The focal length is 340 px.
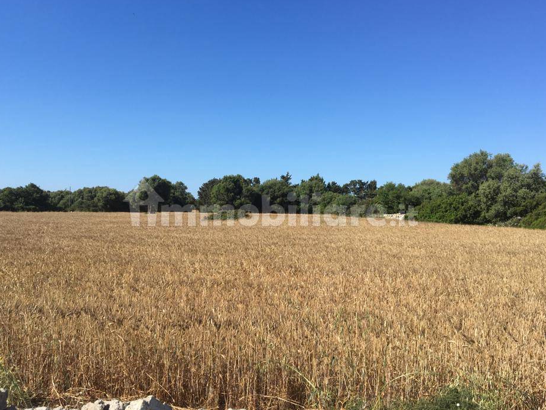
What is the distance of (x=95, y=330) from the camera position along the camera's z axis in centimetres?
454

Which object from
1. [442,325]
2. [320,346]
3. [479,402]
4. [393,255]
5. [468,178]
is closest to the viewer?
[479,402]

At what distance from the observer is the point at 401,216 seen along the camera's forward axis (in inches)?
1714

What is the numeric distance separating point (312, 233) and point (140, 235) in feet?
38.1

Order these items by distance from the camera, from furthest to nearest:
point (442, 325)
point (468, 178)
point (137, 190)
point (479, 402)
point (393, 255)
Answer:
point (137, 190)
point (468, 178)
point (393, 255)
point (442, 325)
point (479, 402)

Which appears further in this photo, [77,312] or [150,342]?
[77,312]

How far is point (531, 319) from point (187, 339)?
5.41 metres

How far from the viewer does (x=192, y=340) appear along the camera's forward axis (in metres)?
4.19

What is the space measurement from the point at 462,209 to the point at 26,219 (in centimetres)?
5338

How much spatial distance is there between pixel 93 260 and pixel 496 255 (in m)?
15.3

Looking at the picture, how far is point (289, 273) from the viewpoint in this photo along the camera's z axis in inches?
371

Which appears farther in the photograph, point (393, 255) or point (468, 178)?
point (468, 178)

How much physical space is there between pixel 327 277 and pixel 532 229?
3322cm

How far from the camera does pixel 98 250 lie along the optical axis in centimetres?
1373

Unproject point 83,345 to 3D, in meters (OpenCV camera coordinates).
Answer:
(-2.25, 1.66, 4.06)

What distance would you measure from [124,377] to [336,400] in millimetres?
2250

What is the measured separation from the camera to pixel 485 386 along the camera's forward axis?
329 cm

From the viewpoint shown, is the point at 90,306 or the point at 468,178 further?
the point at 468,178

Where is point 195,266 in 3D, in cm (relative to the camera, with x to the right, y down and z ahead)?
(-230, 183, 1017)

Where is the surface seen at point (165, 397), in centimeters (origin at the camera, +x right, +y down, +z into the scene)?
(-113, 202, 359)

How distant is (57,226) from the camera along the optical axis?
31.1 meters

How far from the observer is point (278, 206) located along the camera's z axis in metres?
75.0

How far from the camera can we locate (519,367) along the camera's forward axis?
377cm
